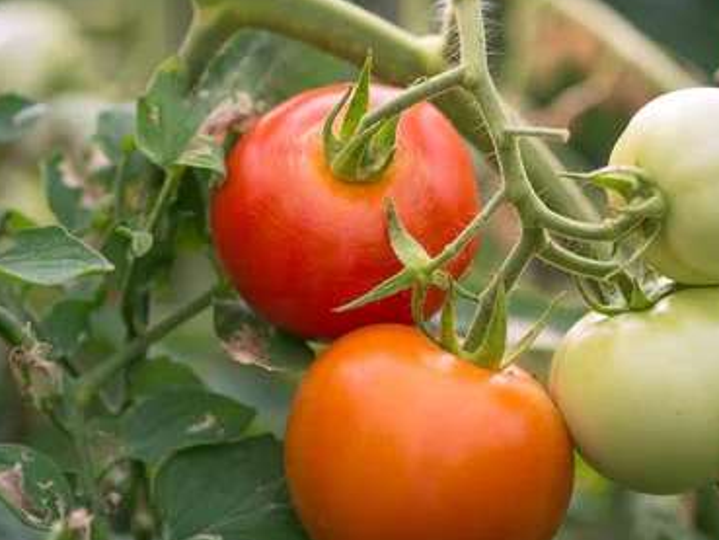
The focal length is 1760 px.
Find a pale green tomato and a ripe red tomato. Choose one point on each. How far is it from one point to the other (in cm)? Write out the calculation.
Pale green tomato: at (673, 388), depth ≈ 38.9 cm
Ripe red tomato: at (425, 464), depth ≈ 39.0 cm
Gap across the image ≈ 5.7 cm
Depth gap = 39.0 - 38.9 = 0.1 cm
Straight-line distance = sqrt(gap across the image^2 + depth gap^2) = sqrt(5.7^2 + 0.1^2) = 5.7 cm
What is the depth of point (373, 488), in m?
0.393
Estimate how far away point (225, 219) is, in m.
0.435
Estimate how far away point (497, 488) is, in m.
0.394
